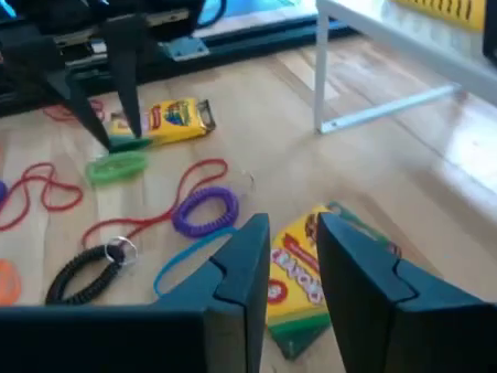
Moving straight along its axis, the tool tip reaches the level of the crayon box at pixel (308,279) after 4.0 inches.
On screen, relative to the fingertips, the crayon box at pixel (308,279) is lower.
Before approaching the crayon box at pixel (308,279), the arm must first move 0.7 inches right and 3.7 inches down.
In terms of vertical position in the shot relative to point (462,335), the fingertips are further up.
